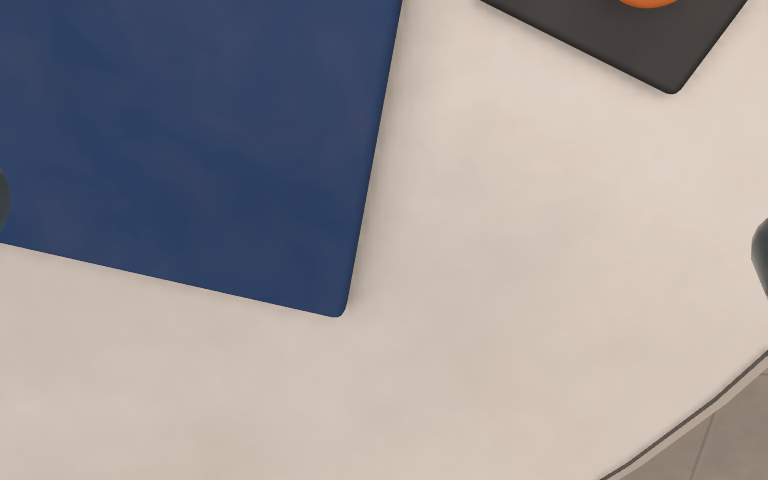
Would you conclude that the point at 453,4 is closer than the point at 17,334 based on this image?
Yes

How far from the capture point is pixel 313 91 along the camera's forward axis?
33.0 cm

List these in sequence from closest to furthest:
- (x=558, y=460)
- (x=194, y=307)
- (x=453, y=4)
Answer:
1. (x=453, y=4)
2. (x=194, y=307)
3. (x=558, y=460)

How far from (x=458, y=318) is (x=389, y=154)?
0.353 ft

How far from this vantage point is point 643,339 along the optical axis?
402mm

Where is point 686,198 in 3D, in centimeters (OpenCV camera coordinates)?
(14.5, -2.0, 35.2)

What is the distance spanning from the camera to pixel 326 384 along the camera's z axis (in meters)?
0.46

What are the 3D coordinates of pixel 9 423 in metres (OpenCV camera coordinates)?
(-0.267, 0.131, 0.523)

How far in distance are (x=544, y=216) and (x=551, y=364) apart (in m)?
0.10

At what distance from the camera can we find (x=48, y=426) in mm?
518

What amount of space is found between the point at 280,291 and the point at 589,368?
0.593 ft

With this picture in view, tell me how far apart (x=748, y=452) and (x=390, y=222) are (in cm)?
137.5

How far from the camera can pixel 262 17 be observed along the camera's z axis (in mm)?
314

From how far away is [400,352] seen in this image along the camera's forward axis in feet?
1.42

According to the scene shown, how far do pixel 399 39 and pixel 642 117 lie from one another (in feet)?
0.38

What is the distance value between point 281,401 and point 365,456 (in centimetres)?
7.0

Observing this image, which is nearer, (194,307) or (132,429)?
(194,307)

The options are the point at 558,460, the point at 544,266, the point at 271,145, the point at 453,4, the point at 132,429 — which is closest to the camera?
the point at 453,4

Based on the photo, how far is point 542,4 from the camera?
0.30m

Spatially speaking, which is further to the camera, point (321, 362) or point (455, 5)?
point (321, 362)

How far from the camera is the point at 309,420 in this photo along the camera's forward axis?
477 mm

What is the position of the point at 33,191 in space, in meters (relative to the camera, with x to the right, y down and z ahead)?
(-0.184, -0.025, 0.385)

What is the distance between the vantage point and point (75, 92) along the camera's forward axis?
0.35 meters
